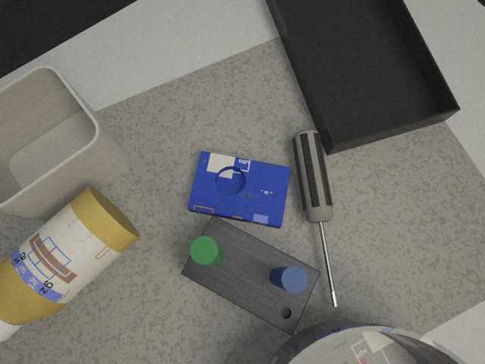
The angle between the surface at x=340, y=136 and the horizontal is 0°.
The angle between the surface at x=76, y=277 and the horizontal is 59°.
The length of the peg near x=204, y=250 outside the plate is 65 millimeters.
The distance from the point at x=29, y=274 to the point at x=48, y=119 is 125 millimeters.
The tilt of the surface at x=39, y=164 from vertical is 90°.
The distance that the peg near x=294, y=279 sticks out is 65 millimeters.
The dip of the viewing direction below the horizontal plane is 75°.
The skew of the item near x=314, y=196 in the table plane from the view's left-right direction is 84°.
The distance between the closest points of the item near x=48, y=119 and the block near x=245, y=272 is 82 millimeters.
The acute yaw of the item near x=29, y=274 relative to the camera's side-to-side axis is 45°.
